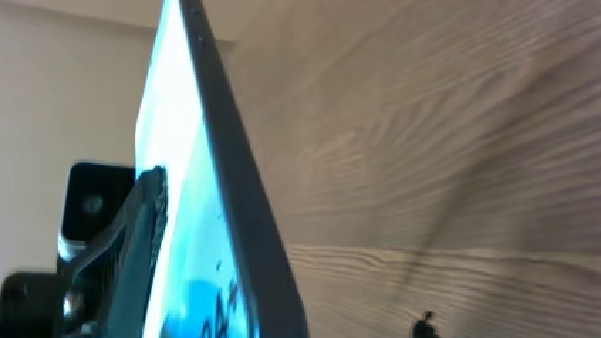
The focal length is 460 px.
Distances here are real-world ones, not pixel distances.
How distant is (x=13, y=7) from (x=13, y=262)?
45.3 centimetres

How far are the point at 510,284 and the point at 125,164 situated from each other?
713 mm

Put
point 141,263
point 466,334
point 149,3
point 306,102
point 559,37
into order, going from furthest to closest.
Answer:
point 149,3, point 306,102, point 466,334, point 559,37, point 141,263

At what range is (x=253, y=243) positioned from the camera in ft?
0.223

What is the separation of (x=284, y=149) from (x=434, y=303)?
13.23 inches

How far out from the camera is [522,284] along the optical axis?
301 millimetres

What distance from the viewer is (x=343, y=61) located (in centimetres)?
51.4

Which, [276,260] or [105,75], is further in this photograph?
[105,75]

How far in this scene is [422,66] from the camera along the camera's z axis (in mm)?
394

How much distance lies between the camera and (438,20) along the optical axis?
379 mm

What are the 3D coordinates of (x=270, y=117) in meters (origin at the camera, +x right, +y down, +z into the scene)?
(-0.047, -0.079, 0.707)

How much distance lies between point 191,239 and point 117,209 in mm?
137

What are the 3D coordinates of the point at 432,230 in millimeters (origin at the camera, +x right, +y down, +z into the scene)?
(105, 50, 376)

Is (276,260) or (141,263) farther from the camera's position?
(141,263)

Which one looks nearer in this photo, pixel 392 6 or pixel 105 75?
pixel 392 6

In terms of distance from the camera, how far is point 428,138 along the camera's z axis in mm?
385

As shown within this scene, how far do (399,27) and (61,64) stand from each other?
2.162 feet

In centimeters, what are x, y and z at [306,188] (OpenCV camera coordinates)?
(0.6, 2.5, 58.6)

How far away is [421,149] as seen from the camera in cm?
39.2

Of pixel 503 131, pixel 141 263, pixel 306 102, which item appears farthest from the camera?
pixel 306 102

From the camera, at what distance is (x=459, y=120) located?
35.5 centimetres

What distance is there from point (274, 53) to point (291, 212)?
24.5 centimetres

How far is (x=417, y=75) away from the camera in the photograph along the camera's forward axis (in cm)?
40.1
